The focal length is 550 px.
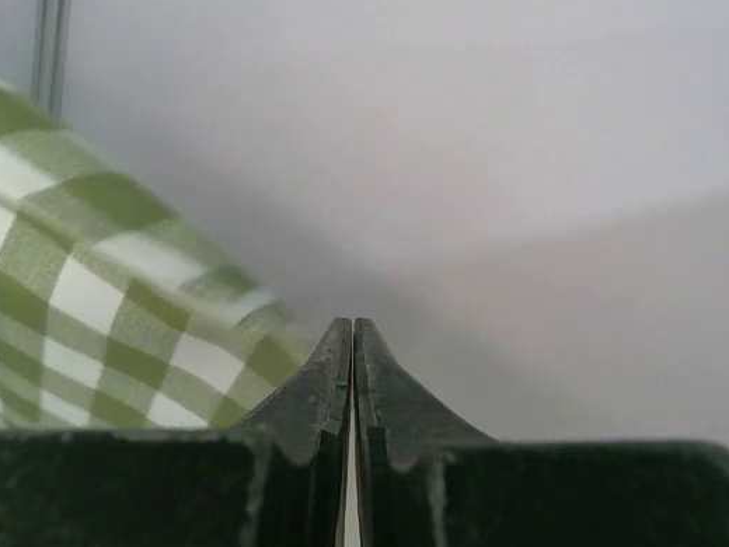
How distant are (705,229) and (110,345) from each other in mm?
594

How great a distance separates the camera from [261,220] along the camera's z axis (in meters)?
0.819

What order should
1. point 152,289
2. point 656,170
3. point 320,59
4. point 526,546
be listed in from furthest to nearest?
point 320,59, point 656,170, point 152,289, point 526,546

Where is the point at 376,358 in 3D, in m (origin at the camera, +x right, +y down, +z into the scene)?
(0.002, 0.017, 0.109)

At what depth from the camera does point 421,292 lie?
2.487ft

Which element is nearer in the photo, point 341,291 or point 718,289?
point 718,289

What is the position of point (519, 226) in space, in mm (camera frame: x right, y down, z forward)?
(187, -57, 664)

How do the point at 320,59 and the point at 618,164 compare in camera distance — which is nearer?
the point at 618,164

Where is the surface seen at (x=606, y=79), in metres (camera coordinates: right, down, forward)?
(0.249, -0.200, 0.561)

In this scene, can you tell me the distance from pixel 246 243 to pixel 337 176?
0.204 meters

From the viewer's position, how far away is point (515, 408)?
0.774 m

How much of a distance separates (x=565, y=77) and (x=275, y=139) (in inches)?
14.99

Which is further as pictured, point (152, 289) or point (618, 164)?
point (618, 164)

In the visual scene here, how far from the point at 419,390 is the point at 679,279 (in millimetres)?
624

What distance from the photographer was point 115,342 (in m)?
0.220

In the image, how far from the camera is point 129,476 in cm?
3.2

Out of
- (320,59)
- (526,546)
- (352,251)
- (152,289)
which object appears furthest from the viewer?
(352,251)

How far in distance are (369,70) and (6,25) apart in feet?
1.820

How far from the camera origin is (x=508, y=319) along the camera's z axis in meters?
0.721

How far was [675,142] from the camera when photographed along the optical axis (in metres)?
0.560

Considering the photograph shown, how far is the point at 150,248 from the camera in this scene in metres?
0.202

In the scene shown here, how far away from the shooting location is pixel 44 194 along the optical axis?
0.666 ft

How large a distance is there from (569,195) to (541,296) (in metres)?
0.135
